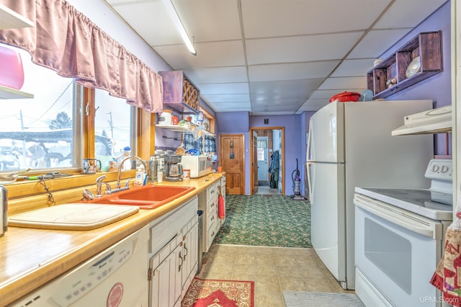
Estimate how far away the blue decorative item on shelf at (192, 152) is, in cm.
311.2
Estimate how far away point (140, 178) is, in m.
1.858
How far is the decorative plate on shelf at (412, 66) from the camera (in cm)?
184.7
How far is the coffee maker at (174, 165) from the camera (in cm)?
245.1
